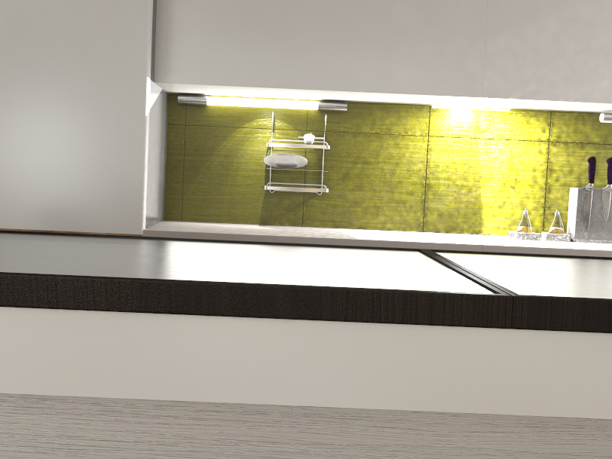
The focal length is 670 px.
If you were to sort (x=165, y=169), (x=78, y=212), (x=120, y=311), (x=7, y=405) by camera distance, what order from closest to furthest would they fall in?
(x=120, y=311) < (x=7, y=405) < (x=78, y=212) < (x=165, y=169)

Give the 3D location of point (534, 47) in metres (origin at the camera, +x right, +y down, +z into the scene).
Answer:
(0.86, -0.68, 2.54)

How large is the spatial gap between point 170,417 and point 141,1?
5.24 feet

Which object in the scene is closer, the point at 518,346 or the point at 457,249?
the point at 518,346

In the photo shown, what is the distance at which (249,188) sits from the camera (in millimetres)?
2865

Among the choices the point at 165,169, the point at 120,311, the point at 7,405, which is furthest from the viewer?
the point at 165,169

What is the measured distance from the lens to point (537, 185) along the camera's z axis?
9.58 feet

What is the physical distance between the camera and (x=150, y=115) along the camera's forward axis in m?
2.44

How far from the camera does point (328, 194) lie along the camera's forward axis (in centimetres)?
288

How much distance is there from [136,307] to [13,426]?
448 millimetres

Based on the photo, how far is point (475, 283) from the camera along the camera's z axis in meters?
1.23

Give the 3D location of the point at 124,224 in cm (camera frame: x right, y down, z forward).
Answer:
(-66, -2, 239)

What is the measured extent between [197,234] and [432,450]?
1328mm

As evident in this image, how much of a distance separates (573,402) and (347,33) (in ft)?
5.72

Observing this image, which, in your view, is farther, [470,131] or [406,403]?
[470,131]

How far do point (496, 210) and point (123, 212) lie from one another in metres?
1.57

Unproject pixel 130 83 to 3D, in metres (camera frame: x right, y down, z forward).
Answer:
(-0.63, -0.52, 2.35)

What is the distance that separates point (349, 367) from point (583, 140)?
2.23 m

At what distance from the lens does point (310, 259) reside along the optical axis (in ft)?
4.74

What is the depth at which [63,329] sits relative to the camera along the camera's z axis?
1063 mm

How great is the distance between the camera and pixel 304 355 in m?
1.08

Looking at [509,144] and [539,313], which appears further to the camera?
[509,144]

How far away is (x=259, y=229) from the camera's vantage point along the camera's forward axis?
104 inches
